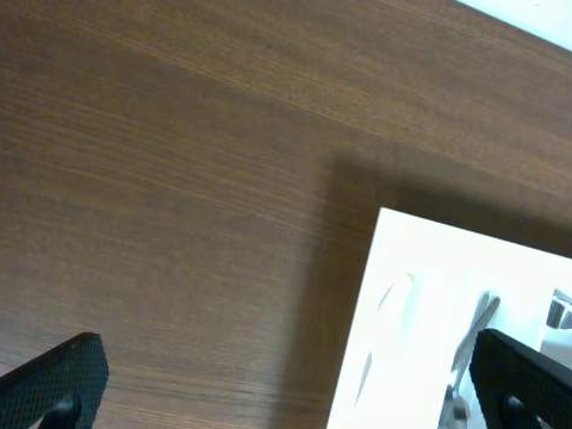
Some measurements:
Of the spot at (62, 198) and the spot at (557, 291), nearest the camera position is the spot at (62, 198).
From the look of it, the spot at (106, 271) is 31.3 centimeters from the camera.
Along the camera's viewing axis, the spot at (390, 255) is 35.1 centimeters out.
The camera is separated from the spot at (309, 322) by 34.5 centimeters.
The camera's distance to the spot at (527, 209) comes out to 38.6 centimeters.
